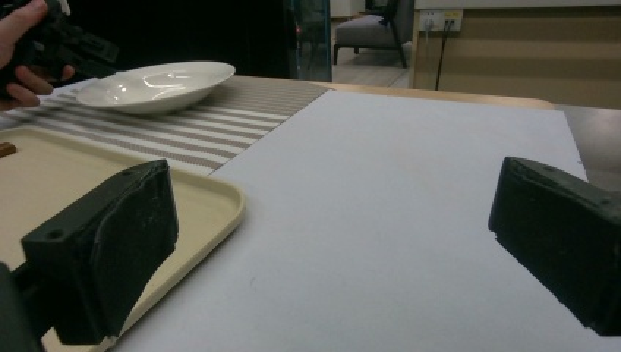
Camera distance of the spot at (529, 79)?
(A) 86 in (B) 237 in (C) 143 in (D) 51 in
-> D
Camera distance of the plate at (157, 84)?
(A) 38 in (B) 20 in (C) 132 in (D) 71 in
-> B
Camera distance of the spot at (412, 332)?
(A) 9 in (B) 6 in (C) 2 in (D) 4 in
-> B
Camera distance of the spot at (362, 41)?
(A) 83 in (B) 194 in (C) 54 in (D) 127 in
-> D
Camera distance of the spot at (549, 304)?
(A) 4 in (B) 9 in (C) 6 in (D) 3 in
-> C
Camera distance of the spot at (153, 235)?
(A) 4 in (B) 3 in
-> B
